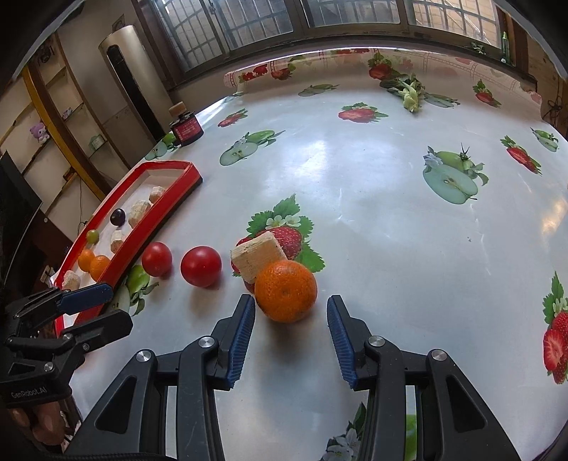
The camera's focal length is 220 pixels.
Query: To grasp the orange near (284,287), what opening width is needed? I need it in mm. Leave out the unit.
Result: 34
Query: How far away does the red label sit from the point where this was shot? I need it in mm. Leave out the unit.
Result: 363
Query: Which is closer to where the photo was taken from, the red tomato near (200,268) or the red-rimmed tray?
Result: red tomato
